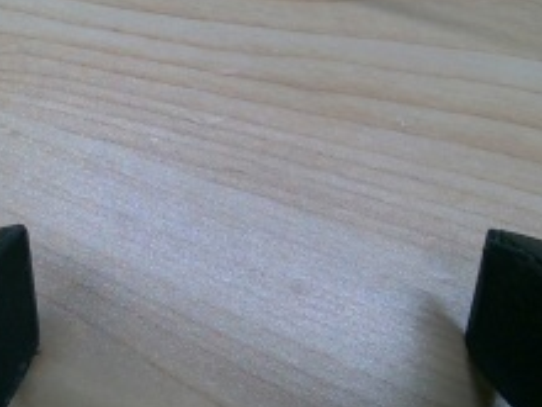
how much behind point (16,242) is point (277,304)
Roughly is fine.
0.03m

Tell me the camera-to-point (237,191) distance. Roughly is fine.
0.12m

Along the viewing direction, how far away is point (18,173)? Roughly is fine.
0.11m

